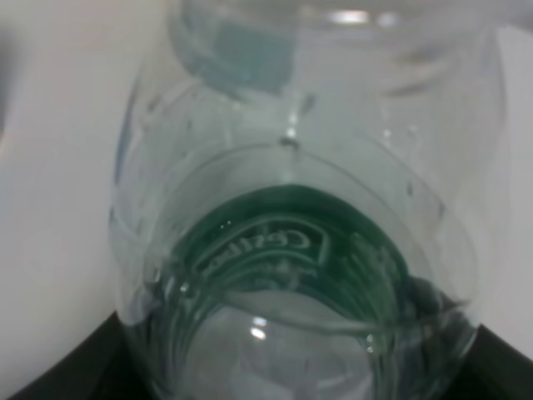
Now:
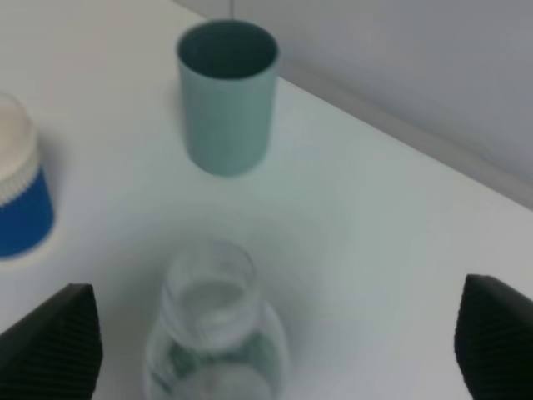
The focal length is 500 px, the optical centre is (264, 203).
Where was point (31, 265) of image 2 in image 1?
out of view
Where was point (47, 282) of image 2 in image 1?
out of view
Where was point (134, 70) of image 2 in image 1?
out of view
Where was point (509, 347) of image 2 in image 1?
on the gripper
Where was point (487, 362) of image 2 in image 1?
on the gripper
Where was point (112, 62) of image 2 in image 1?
out of view
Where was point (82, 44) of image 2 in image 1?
out of view
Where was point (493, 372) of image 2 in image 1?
on the gripper
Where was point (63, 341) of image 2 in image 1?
on the gripper
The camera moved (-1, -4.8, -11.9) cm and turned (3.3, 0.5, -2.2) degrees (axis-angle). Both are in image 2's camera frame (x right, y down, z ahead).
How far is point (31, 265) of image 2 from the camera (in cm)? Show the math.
Match in image 1: out of view, so can't triangulate
Estimated depth: about 39.0 cm
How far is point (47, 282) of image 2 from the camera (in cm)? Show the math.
Match in image 1: out of view, so can't triangulate
Estimated depth: about 38.0 cm
